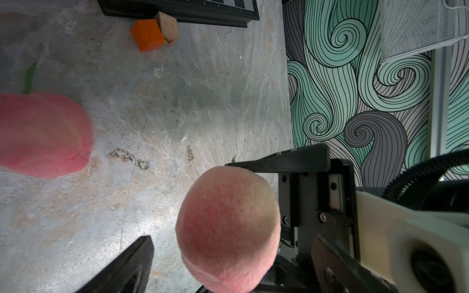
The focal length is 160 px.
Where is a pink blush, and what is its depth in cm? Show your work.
Location: (228, 228)
Edges: (175, 229), (280, 229)
Apparent span = 280 − 175 = 105 px
True span ≈ 6.7 cm
Depth = focal length × true span ÷ apparent span = 160 × 6.7 ÷ 105 = 10.2 cm
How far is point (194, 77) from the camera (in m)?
0.326
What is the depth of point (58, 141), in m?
0.142
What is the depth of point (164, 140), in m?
0.282
